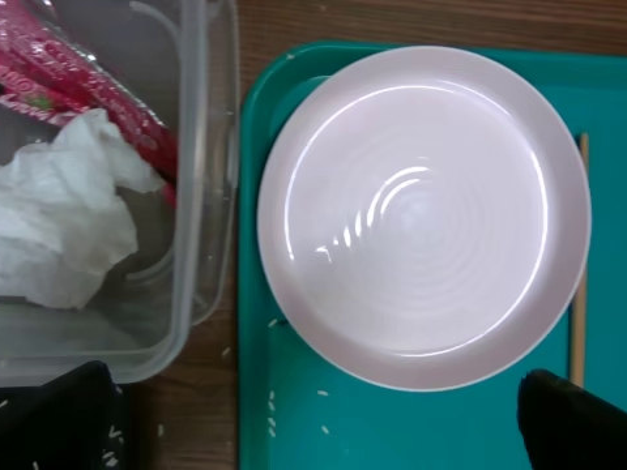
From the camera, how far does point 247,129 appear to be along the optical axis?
0.736 feet

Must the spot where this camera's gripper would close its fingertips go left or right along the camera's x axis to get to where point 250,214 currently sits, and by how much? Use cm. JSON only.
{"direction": "left", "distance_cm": 3.4}

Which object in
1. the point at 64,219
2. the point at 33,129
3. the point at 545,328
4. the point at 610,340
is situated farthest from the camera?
the point at 610,340

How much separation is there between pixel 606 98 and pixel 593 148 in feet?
0.10

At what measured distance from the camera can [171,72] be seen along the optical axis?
22.8cm

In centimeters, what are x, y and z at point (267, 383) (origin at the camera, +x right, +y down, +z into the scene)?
(-2.7, 8.5, 24.4)

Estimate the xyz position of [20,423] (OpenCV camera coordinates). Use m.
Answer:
(-0.046, 0.030, 0.067)

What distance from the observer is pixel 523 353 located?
24.0 centimetres

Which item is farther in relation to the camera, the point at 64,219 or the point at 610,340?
the point at 610,340

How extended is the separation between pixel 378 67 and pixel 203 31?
0.394 ft

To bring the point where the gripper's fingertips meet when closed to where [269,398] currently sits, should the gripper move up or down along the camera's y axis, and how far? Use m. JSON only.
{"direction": "down", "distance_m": 0.061}

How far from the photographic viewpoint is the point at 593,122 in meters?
0.26

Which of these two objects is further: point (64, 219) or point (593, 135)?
point (593, 135)

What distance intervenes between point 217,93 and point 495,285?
0.20 metres

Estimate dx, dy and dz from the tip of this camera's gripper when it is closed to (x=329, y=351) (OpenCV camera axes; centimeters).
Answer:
(0.8, 3.0, 13.5)

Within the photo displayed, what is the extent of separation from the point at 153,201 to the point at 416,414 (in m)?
0.20

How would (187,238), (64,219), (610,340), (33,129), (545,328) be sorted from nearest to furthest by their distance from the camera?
(187,238) < (64,219) < (33,129) < (545,328) < (610,340)

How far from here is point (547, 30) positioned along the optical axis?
258 millimetres

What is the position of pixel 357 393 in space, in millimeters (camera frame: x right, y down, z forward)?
(26, 94, 250)

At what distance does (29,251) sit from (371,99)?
192mm

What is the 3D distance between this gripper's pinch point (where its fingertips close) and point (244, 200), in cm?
14.6

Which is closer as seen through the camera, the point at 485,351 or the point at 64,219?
the point at 64,219

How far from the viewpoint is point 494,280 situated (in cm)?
25.3

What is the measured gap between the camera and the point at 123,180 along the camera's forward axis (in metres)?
0.19

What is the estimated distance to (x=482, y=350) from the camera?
24.8cm

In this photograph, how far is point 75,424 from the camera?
0.267ft

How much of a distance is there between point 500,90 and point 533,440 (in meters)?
0.20
